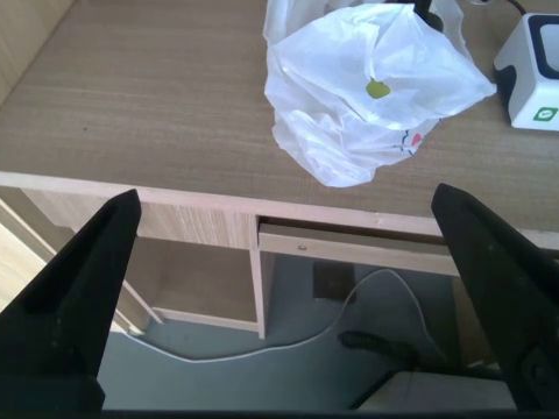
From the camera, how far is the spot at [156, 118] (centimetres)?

41.2

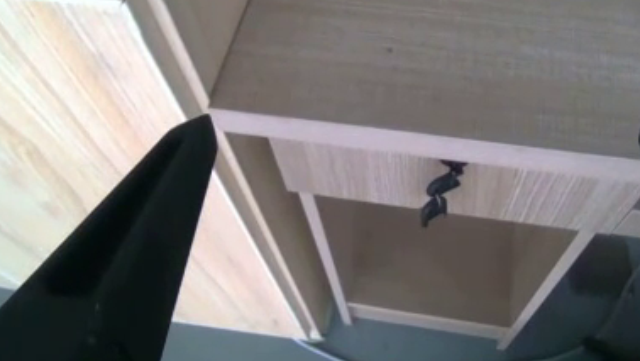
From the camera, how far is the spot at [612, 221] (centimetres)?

43.2

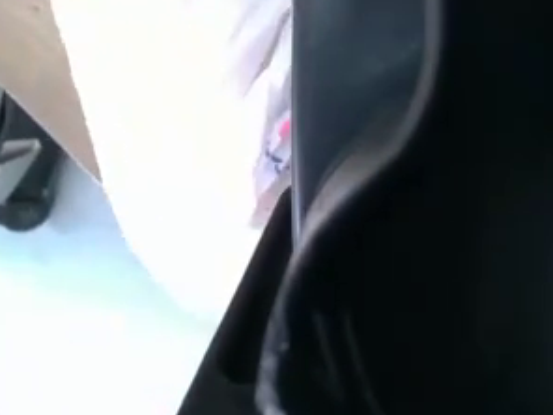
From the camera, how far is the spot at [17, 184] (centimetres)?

167.1

